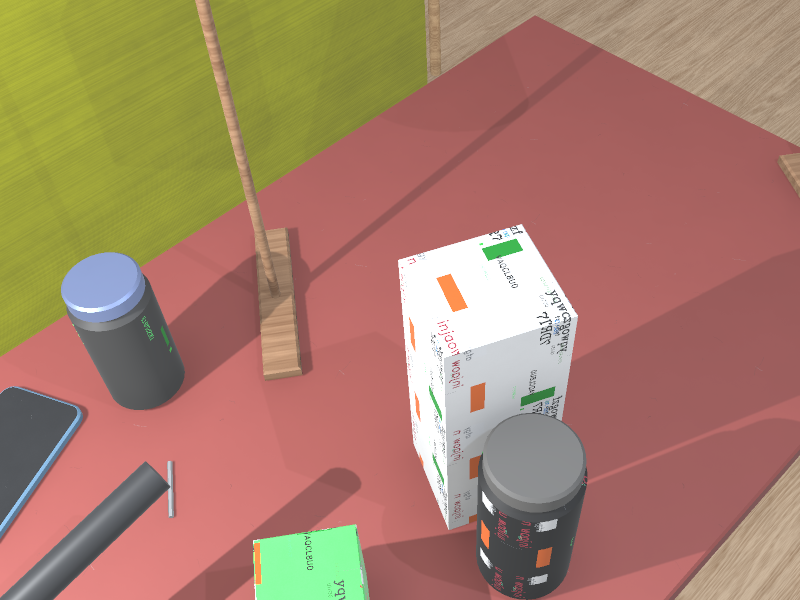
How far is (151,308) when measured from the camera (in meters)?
0.642

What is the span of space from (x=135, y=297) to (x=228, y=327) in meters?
0.140

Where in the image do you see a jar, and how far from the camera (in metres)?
(529, 504), 0.490 metres

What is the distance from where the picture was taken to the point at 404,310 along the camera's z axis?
0.543m

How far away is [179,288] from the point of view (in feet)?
2.578

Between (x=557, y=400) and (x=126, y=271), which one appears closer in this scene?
(x=557, y=400)

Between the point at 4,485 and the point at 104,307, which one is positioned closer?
the point at 104,307

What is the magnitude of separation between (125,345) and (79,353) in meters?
0.129

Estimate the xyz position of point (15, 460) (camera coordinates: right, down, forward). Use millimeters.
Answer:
(-289, 121, 673)

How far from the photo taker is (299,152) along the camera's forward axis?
1.167m

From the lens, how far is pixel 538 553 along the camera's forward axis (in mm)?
532

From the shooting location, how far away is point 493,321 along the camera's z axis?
0.482 meters

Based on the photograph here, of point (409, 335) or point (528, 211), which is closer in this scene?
point (409, 335)

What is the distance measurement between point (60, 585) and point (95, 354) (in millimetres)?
187

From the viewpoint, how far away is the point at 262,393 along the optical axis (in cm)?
71.0

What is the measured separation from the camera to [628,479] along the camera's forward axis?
0.645 meters

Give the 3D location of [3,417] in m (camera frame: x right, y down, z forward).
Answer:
(-0.309, 0.092, 0.699)

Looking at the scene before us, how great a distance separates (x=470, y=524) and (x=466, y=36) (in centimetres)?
194.2
